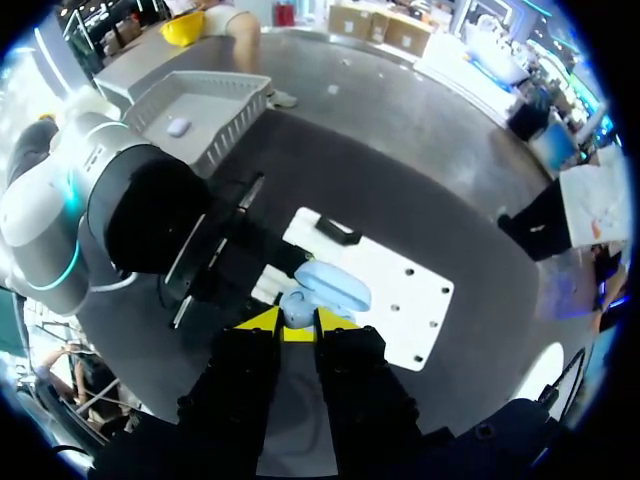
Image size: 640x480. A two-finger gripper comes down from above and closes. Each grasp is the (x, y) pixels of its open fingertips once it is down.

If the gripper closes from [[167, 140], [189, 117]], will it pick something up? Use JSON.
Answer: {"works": true}

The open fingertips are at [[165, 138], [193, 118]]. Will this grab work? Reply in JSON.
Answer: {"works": true}

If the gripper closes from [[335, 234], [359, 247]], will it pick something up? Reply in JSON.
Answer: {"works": false, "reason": "finger_hits_object"}

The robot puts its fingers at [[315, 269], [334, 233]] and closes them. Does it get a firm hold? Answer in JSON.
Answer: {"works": false, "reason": "finger_hits_object"}

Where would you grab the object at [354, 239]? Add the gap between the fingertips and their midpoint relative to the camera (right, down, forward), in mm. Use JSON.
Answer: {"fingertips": [[329, 247], [341, 224]], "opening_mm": 39, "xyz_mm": [41, 4, 307]}

